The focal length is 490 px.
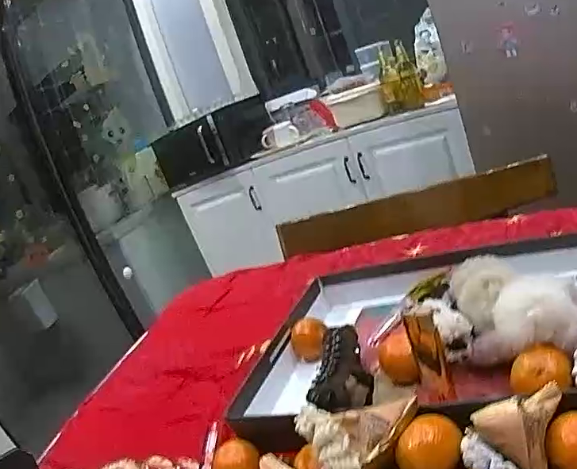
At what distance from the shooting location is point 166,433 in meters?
0.432

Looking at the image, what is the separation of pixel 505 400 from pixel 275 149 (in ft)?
5.973

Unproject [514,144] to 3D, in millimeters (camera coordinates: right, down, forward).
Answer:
(577, -261, 1187)

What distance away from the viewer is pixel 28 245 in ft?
5.540

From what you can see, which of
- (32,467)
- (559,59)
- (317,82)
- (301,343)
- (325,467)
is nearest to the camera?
(32,467)

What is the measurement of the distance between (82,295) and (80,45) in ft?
3.681

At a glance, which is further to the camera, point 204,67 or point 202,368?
point 204,67

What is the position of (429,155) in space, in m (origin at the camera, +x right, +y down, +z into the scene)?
(0.492, -0.293, 1.705)

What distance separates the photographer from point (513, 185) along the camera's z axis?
73.9 centimetres

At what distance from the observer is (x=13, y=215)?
164.6 cm

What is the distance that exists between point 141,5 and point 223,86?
67.4cm

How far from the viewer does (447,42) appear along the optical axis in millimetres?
1165

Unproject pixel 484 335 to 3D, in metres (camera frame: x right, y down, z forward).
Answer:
(0.133, 0.067, 0.310)

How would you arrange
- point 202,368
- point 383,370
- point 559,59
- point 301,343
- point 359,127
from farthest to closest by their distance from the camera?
point 359,127
point 559,59
point 202,368
point 301,343
point 383,370

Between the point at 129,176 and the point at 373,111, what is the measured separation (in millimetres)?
1135

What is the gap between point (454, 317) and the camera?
307mm

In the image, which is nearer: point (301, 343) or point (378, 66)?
point (301, 343)

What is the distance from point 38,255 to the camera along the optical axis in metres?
1.719

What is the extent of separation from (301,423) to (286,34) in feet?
7.408

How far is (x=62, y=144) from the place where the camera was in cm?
186.8

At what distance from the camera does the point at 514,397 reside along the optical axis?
0.220 meters

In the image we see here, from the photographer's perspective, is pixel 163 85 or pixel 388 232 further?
pixel 163 85

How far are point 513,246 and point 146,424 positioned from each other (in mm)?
403
